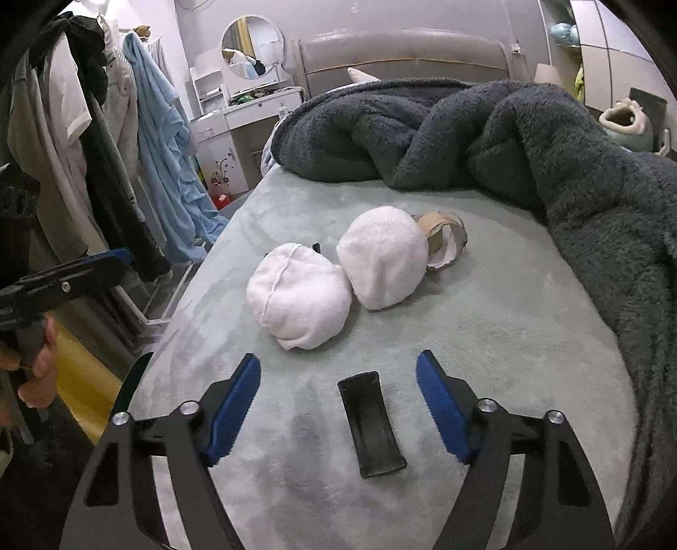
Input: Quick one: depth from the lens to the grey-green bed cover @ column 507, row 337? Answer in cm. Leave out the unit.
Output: 14.1
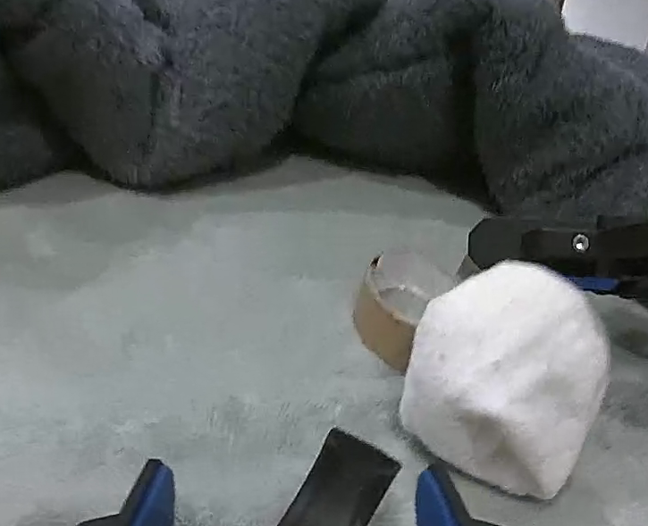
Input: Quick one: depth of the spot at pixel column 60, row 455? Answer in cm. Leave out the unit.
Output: 13.1
